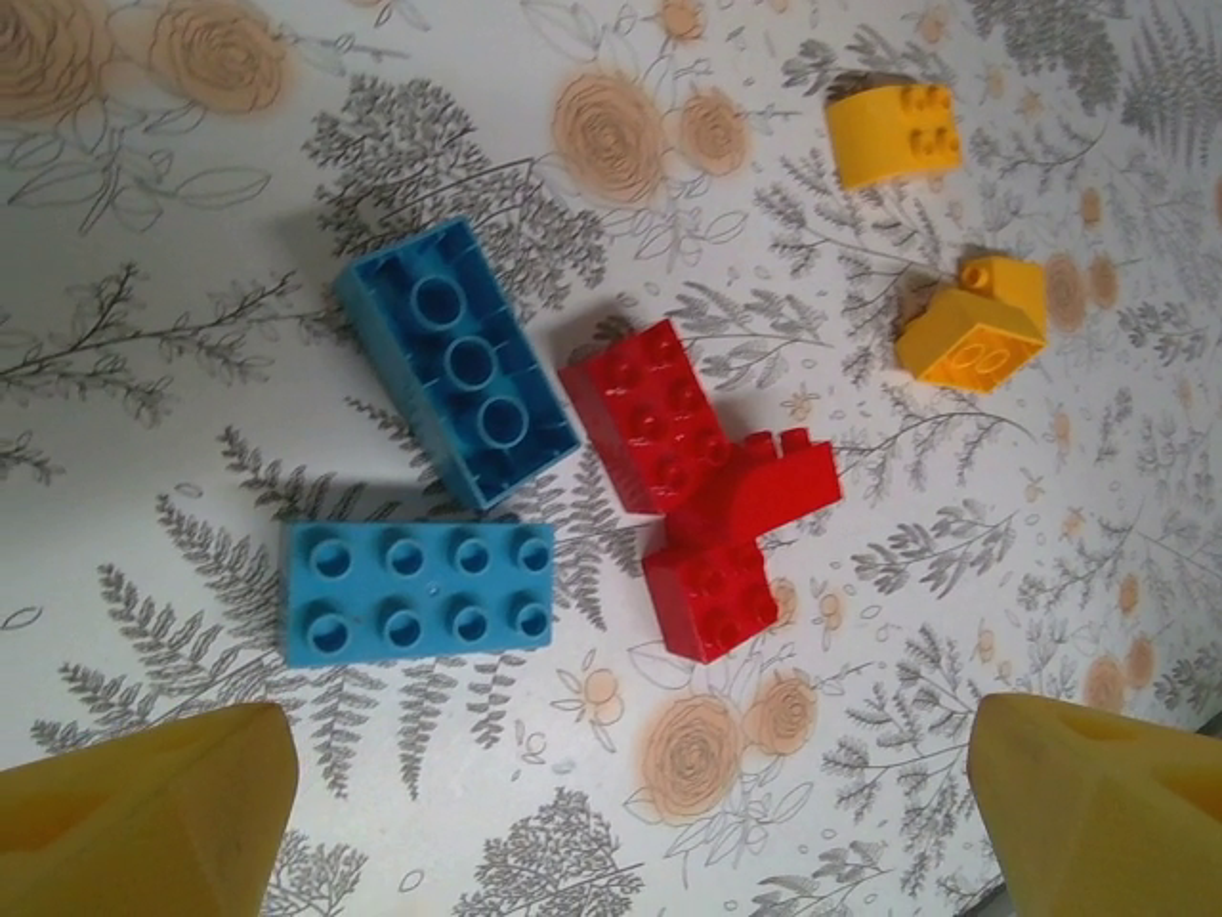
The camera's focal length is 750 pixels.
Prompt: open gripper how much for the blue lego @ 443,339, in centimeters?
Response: 3.6 centimeters.

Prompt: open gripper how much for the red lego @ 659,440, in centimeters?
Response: 3.5 centimeters.

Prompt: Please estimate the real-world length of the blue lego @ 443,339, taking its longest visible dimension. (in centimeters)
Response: 6.3 centimeters.

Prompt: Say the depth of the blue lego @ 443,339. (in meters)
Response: 0.182 meters.

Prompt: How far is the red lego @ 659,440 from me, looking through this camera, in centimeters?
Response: 20.6 centimeters.

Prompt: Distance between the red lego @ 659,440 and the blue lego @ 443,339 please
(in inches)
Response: 2.5 inches.

